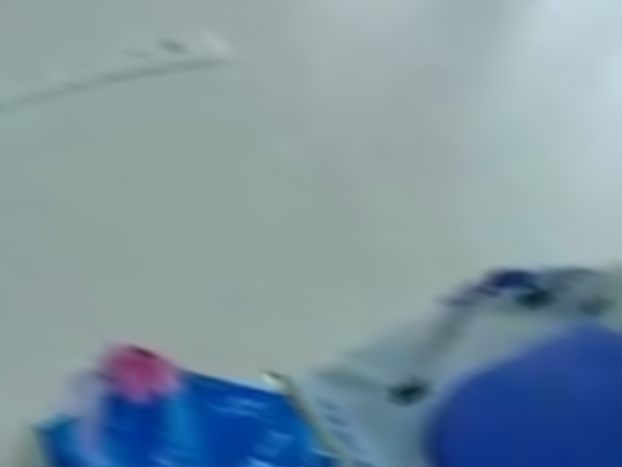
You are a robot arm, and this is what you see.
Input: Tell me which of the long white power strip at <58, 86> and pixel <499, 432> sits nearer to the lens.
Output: Pixel <499, 432>.
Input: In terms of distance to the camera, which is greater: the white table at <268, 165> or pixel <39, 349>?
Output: The white table at <268, 165>.
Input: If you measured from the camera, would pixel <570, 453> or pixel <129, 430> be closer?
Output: Pixel <570, 453>.
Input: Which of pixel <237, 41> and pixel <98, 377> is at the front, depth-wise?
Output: Pixel <98, 377>.
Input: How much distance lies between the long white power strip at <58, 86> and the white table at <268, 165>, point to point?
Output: 19.2 cm.
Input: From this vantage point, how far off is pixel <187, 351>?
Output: 22.2 cm.
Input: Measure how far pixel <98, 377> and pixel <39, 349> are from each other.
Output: 4.8 cm.
